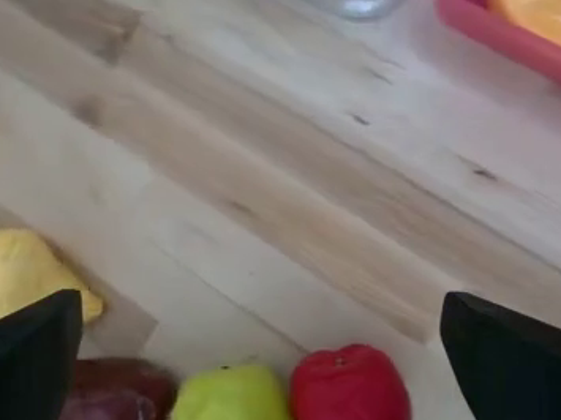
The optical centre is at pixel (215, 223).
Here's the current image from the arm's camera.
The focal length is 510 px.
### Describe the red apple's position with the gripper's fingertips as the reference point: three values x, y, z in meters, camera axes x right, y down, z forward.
[0.060, 0.073, 0.153]

